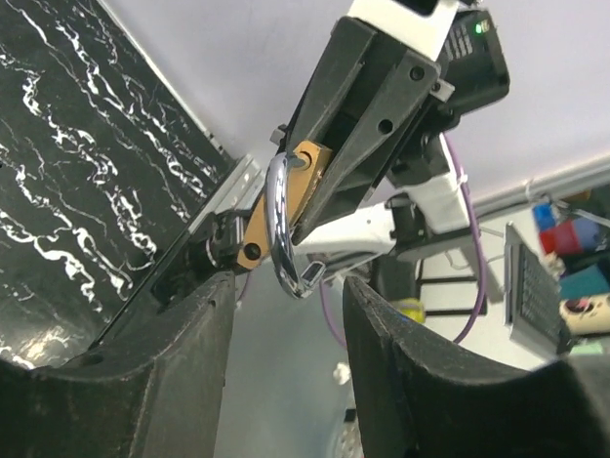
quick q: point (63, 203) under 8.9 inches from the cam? No.
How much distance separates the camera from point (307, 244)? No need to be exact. 58 centimetres.
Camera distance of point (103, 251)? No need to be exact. 56 centimetres.
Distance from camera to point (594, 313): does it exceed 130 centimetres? Yes.
